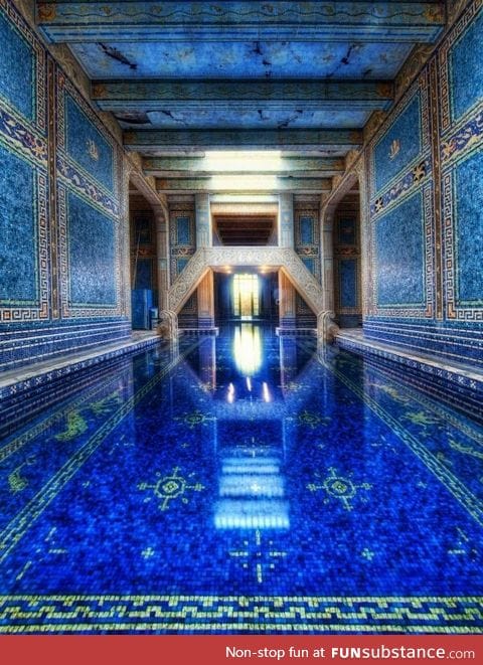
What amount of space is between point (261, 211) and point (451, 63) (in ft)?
25.2

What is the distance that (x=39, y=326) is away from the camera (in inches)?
183

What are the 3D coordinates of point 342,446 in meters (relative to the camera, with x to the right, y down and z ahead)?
(0.62, 0.70, 2.27)

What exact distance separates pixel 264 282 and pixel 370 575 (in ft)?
74.5

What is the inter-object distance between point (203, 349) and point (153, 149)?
443 cm

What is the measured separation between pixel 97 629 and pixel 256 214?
40.0 feet

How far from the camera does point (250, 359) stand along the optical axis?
6.18 meters

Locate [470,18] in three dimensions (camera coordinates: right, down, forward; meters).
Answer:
(2.55, -3.50, 4.10)

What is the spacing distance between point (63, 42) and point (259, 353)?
543 cm

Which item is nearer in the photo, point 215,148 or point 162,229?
point 215,148

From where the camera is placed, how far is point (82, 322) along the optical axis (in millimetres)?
5844

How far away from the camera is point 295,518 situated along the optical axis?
1519mm

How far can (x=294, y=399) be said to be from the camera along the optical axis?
3412 mm

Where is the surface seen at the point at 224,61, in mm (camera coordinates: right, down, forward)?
(-252, -4116, 5602)

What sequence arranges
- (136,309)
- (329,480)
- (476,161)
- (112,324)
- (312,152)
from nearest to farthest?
(329,480), (476,161), (112,324), (312,152), (136,309)

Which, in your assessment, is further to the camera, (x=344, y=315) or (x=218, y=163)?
(x=344, y=315)

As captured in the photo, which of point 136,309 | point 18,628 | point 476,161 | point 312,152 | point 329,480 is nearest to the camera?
point 18,628

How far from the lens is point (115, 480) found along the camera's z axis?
73.8 inches

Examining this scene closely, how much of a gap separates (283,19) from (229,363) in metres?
4.57

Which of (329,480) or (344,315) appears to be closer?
(329,480)

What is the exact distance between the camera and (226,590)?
115 centimetres

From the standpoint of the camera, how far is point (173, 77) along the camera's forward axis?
237 inches

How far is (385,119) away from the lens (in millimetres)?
6617
